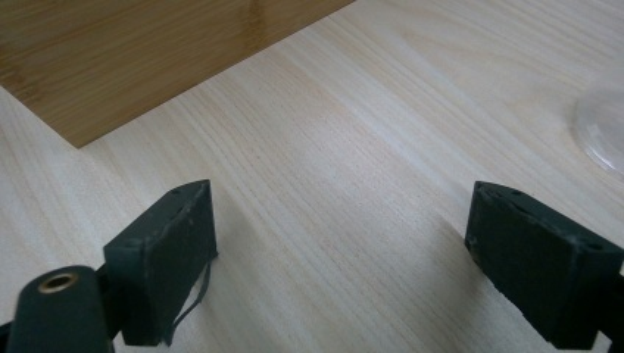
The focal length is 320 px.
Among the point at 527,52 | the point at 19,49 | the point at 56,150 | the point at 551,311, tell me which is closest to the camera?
the point at 551,311

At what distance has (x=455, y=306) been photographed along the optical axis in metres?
0.093

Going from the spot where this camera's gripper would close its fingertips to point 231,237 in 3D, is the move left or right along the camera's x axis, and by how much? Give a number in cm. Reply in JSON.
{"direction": "left", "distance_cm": 3.5}

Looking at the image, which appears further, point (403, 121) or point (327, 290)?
point (403, 121)

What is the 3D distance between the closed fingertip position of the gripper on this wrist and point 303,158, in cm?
1.8

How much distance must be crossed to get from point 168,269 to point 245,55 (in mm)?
105

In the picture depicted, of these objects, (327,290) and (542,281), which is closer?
(542,281)

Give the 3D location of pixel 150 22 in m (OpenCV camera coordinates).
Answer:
(-0.053, -0.051, 0.105)

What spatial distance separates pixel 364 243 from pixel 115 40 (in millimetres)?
103

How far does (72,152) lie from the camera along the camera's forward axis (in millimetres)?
120

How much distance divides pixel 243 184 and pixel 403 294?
63 mm

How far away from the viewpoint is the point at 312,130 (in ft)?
0.407

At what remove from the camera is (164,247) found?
0.063 meters

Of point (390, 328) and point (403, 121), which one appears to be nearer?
point (390, 328)

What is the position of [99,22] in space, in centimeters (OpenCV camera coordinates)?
(-6.4, -4.6, 9.6)

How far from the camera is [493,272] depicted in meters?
0.079

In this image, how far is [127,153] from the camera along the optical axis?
0.120 metres

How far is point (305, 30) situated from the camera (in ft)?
0.501

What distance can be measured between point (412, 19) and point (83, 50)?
0.139 metres

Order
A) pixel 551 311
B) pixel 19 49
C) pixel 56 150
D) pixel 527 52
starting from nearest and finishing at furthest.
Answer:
1. pixel 551 311
2. pixel 19 49
3. pixel 56 150
4. pixel 527 52

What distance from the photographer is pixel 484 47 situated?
0.481ft

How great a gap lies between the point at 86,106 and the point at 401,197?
11.4 cm

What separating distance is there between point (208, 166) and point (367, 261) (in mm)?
65

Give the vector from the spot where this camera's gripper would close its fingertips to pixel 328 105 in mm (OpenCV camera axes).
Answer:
(-2, -35, 18)

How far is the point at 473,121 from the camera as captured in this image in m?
0.126

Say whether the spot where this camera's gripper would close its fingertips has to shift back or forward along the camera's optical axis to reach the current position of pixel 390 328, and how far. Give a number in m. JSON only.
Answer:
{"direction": "back", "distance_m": 0.022}

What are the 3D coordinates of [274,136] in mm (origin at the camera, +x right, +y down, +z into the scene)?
(-14, -15, 123)
